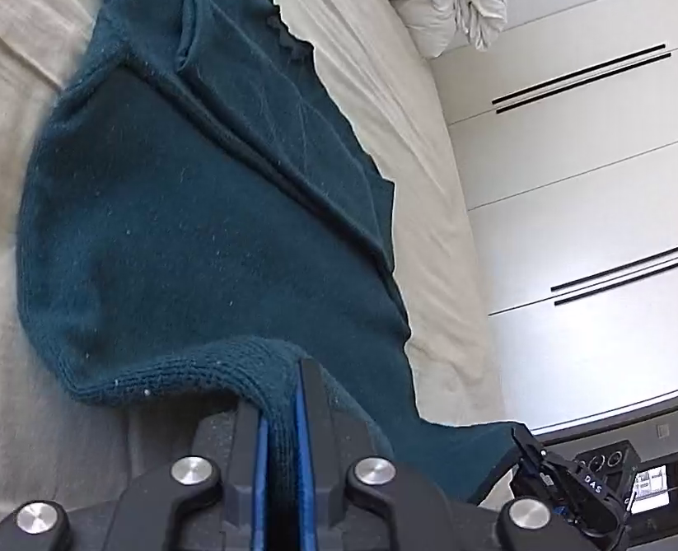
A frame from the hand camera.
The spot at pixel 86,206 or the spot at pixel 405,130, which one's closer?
The spot at pixel 86,206.

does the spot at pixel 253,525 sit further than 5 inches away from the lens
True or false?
False.

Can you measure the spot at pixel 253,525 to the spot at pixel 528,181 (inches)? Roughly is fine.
89 inches.

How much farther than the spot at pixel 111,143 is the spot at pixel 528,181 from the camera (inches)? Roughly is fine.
74 inches.

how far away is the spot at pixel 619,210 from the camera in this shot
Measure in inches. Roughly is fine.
74 inches.

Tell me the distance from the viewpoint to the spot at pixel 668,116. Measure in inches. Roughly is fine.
73 inches.

